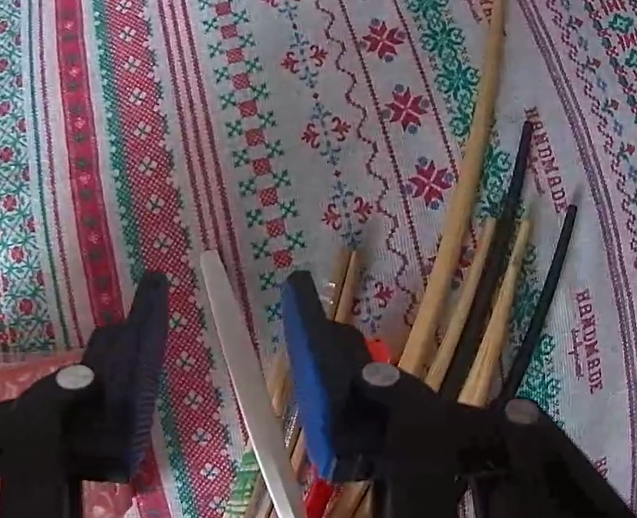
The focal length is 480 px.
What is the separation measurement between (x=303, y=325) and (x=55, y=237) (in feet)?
0.40

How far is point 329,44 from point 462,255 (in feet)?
0.30

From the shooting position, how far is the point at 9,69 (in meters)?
0.17

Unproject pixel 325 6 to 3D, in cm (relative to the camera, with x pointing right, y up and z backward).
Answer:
(0.6, 9.7, -16.9)

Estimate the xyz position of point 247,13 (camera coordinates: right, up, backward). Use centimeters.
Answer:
(-2.6, 9.5, -16.9)

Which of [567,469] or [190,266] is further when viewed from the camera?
[190,266]

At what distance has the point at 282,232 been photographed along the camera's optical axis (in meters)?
0.17

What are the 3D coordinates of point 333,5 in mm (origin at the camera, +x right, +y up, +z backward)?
(9, 97, -169)

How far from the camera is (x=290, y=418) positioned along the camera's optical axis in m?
0.16

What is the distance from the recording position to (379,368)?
0.09 m

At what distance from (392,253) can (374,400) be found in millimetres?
91

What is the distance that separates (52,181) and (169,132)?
0.174 feet

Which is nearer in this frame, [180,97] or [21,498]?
[21,498]

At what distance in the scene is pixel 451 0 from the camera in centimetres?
16.8

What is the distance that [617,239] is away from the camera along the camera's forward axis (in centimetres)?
16.3

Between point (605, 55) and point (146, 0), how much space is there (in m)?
0.20

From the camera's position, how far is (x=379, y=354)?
161mm

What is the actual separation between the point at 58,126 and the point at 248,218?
8.9cm

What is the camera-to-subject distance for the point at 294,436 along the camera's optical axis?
0.16m

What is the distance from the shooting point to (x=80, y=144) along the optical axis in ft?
0.55

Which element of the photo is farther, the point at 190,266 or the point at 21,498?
the point at 190,266
